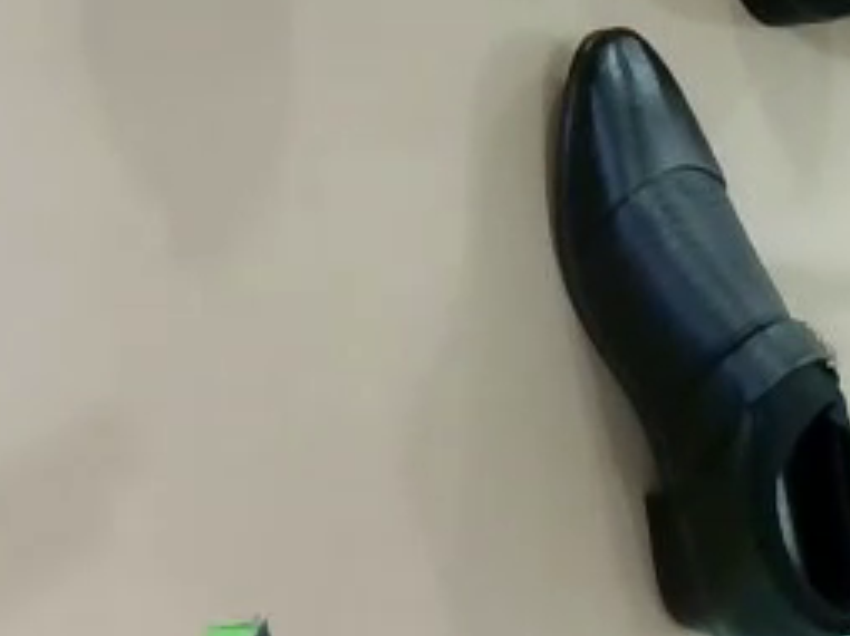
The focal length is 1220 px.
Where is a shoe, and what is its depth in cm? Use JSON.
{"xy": [771, 564], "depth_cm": 46.7}
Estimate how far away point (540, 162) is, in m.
0.51
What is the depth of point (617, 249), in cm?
48.4
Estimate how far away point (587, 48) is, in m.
0.49
